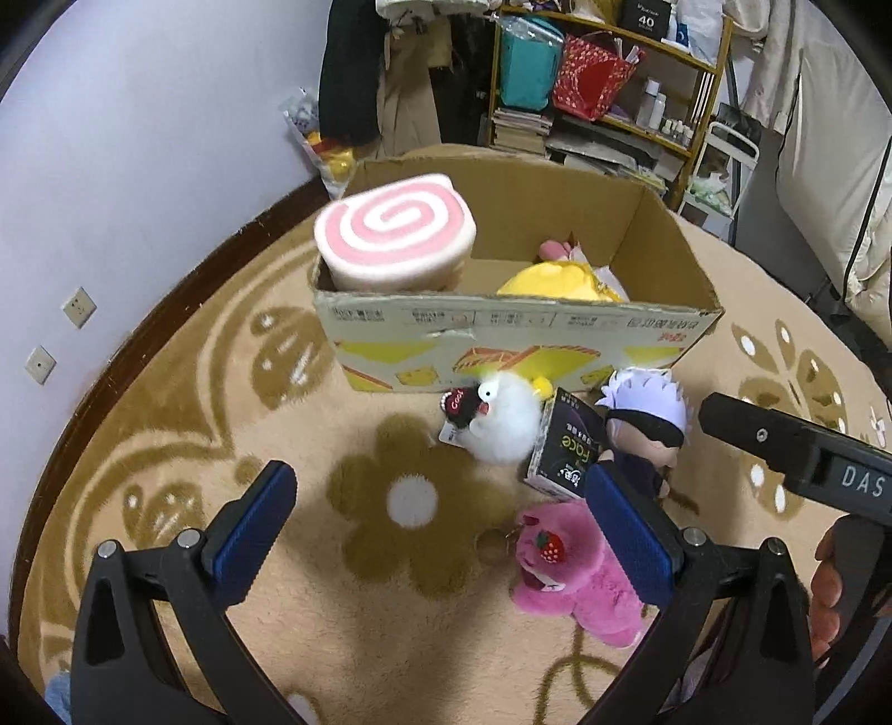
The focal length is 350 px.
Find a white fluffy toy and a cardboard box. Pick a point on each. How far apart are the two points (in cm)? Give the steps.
White fluffy toy: at (505, 419), depth: about 19.6 cm
Cardboard box: at (502, 329), depth: about 17.6 cm
Offset across the image: about 5.0 cm
Depth offset = 19.6 - 17.6 = 2.0 cm
Straight-line distance = sqrt(offset across the image^2 + depth offset^2) = sqrt(5.0^2 + 2.0^2) = 5.4 cm
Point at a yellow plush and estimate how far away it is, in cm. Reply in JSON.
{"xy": [558, 276], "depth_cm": 23.3}
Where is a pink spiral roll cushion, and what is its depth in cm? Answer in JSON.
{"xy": [393, 232], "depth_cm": 14.5}
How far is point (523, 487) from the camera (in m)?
0.21
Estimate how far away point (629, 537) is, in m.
0.07
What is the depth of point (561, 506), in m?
0.17
